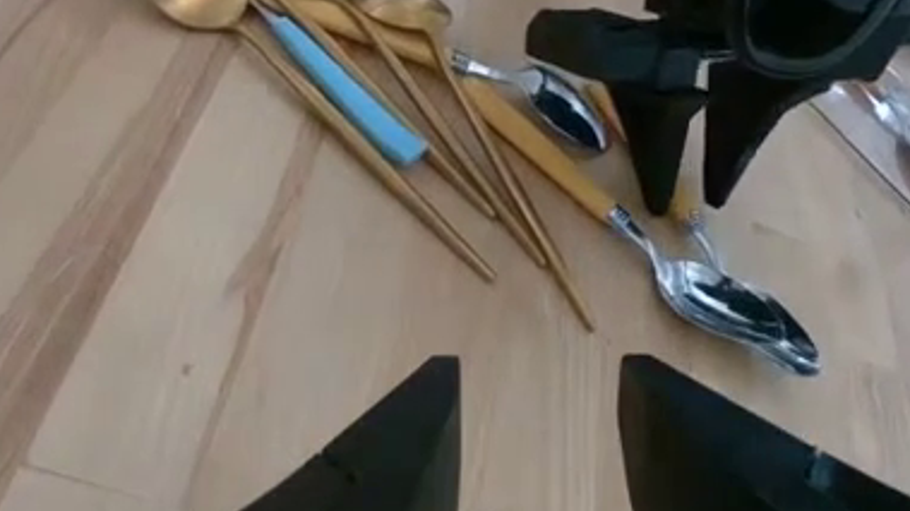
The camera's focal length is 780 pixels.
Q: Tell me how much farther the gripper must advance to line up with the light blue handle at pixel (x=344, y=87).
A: about 241 millimetres
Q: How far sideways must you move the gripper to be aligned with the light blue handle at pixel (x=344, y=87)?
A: left: 63 millimetres
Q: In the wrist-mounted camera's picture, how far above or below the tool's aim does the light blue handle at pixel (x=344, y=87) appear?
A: up: 4 millimetres
